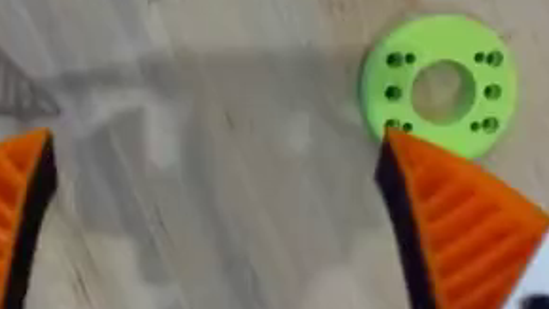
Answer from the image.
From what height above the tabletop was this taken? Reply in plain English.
It's 41.6 cm up.
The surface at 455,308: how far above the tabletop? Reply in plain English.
Its height is 32.1 cm.
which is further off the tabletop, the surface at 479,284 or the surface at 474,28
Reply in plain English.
The surface at 479,284 is higher.
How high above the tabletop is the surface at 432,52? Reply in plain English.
It's 2.0 cm up.
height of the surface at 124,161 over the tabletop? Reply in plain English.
Its height is 0.0 cm.
